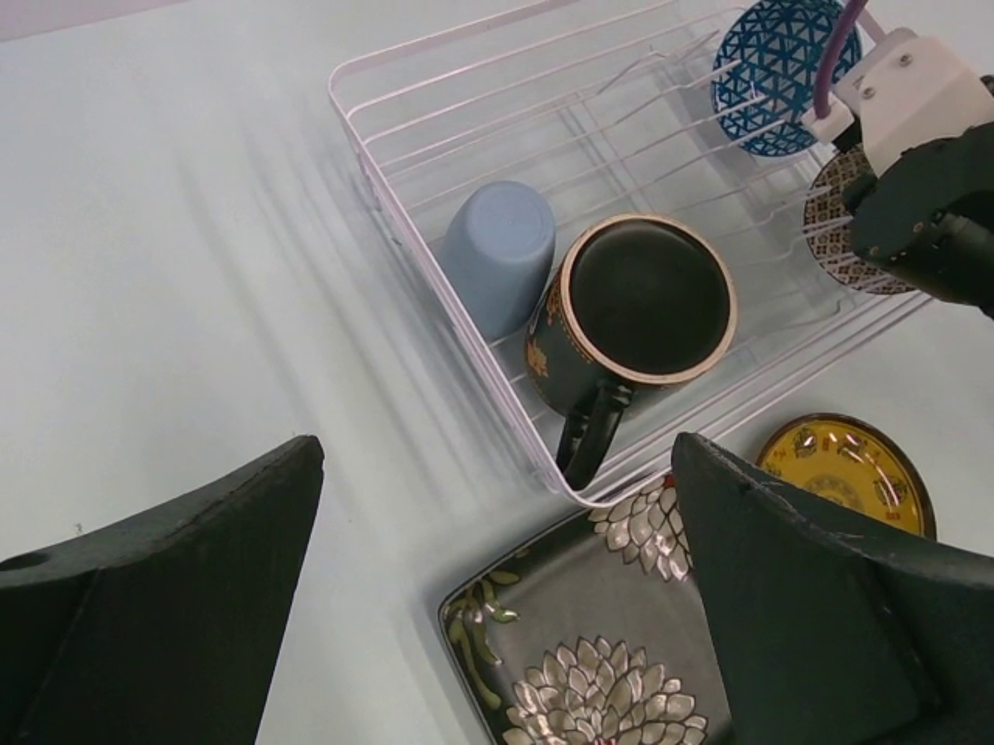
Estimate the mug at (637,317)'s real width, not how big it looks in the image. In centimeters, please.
About 8.2 centimeters.

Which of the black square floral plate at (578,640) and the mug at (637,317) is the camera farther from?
The black square floral plate.

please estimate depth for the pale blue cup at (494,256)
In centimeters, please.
About 33.2 centimeters.

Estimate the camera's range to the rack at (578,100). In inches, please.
About 20.7 inches.

